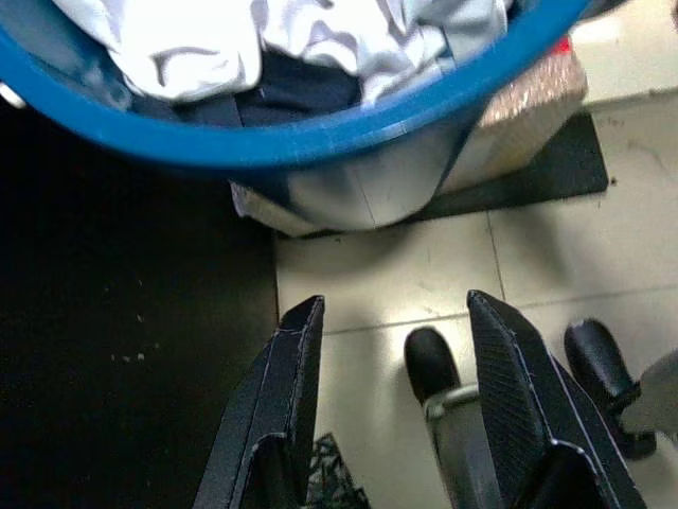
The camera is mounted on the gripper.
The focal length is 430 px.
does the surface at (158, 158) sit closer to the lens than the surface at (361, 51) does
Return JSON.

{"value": true}

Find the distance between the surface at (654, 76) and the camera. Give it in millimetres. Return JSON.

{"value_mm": 624}

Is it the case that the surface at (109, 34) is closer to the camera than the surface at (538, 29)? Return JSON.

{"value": false}

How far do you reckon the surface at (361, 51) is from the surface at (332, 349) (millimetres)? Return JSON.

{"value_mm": 483}

